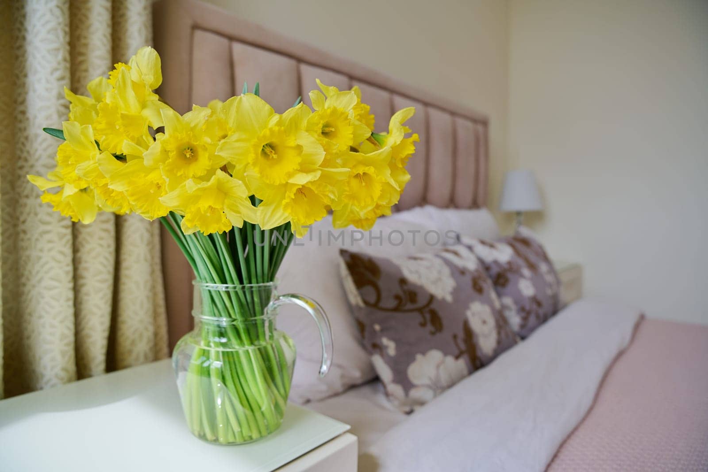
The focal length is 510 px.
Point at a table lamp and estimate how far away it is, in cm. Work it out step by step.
Position in the image: (520, 194)
Edge pixels: (518, 228), (520, 169)
Apparent size = √((520 − 518)² + (228 − 169)²) = 59 px
Real size ≈ 25.4 cm
Depth = focal length × real size ÷ apparent size = 510 × 25.4 ÷ 59 = 219.6 cm
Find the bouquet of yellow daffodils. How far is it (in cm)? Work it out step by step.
Position in the image: (227, 183)
Edge pixels: (46, 129), (389, 212)
Apparent size = √((389 − 46)² + (212 − 129)²) = 353 px
Real size ≈ 35.1 cm
Depth = focal length × real size ÷ apparent size = 510 × 35.1 ÷ 353 = 50.7 cm
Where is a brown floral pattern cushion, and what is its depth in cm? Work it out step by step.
Position in the image: (425, 319)
Edge pixels: (342, 261), (488, 363)
Apparent size = √((488 − 342)² + (363 − 261)²) = 178 px
Real size ≈ 31.5 cm
Depth = focal length × real size ÷ apparent size = 510 × 31.5 ÷ 178 = 90.3 cm
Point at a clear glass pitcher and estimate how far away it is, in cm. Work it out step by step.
Position in the image: (240, 361)
Edge pixels: (213, 442), (265, 283)
Apparent size = √((265 − 213)² + (442 − 283)²) = 167 px
Real size ≈ 19.0 cm
Depth = focal length × real size ÷ apparent size = 510 × 19.0 ÷ 167 = 58.0 cm
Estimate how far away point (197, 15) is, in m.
0.944
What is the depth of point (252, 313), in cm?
58.2
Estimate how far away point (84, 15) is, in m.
0.804
